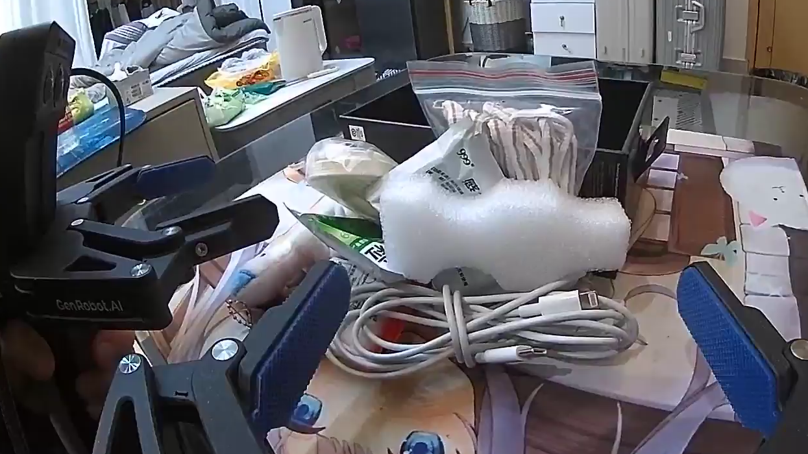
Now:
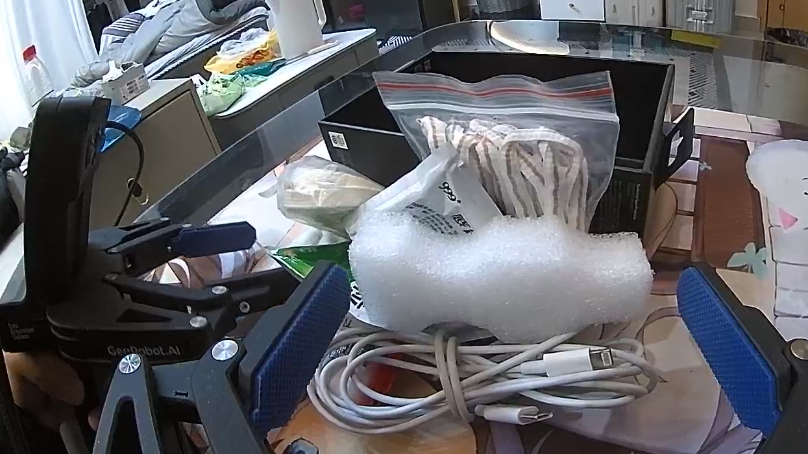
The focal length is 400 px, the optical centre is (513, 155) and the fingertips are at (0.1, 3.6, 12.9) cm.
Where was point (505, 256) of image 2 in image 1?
[508, 210]
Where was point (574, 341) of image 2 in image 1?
[565, 289]
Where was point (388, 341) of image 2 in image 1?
[398, 296]
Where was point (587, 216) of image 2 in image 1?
[576, 183]
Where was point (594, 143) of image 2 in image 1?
[582, 121]
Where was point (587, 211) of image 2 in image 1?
[576, 178]
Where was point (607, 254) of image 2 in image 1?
[592, 211]
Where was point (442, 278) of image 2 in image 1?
[455, 226]
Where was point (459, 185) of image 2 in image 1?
[474, 151]
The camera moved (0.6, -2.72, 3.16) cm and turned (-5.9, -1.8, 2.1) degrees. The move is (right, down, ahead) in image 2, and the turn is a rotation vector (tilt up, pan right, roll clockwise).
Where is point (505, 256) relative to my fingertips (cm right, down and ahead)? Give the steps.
Same point in image 1: (508, 210)
Lens distortion: small
Without the rotation = (508, 210) rotated by (5.9, 1.8, -2.1) degrees = (522, 168)
Parallax in y = 168 - 256 = -88 px
Pixels from centre = 168 - 155 = 13 px
Depth = (focal length * move down - pixels from centre * move ahead) / parallax = (400 * (-2.72) - 13 * 3.16) / (-88) = (-1088 - 41.08) / (-88) = -1129.08 / (-88) = 12.8 cm
Right of the camera = (x - centre x) * depth / focal length = (505 - 513) * 12.8 / 400 = -0.3 cm
Down from the camera = (y - centre y) * depth / focal length = (256 - 155) * 12.8 / 400 = 3.2 cm
Offset = (right, down, depth) - fingertips = (-0.3, 3.2, 12.8) - (0.1, 3.6, 12.9) = (-0.4, -0.4, -0.1) cm
If I closed now, would that point be between the fingertips? yes
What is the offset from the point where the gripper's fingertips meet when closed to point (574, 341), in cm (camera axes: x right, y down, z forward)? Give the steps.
Same point in image 1: (565, 289)
Lens distortion: too large to triangulate
Depth by eye ~ 13.0 cm
Right of the camera ~ 2.2 cm
Down from the camera ~ 6.6 cm
Offset = (right, down, depth) - fingertips = (2.2, 6.6, 13.0) - (0.1, 3.6, 12.9) = (2.1, 3.0, 0.1) cm
If I closed now, would that point be between the fingertips? no
